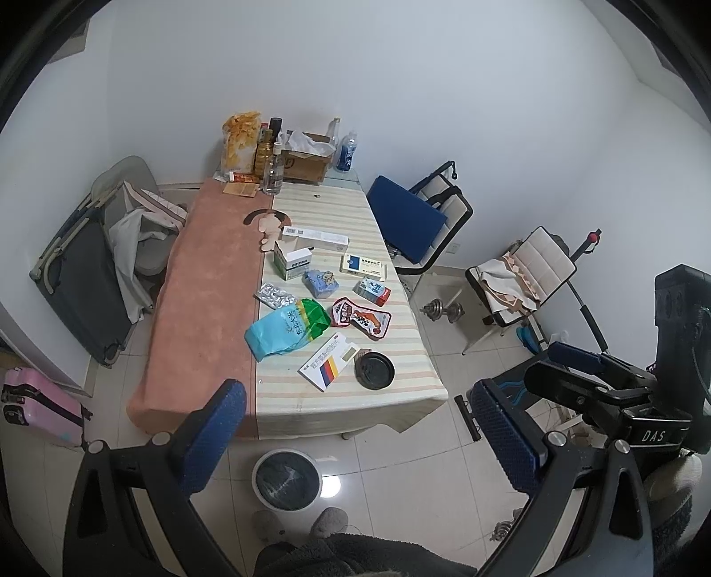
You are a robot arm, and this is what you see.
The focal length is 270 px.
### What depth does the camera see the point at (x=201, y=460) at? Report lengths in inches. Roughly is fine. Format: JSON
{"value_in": 3}

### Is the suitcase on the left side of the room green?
No, the suitcase on the left is pink.

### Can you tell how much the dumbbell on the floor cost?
No, I can't tell the dumbbell's price from this photo.

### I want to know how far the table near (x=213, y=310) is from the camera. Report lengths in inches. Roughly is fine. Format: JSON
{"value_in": 25}

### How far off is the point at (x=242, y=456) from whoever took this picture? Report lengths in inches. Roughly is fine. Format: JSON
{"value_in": 40}

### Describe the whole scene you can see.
I see a white-walled room with a cloth-covered table in the middle, holding small boxes, colorful packets, a round black dish and, at the far end, several bottles. Chairs stand around the table, with a dumbbell on the tiled floor to the right and a bin in front. Black gripper parts with blue pads reach in from the bottom of the view.

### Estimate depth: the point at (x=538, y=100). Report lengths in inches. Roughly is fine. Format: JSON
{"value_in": 39}

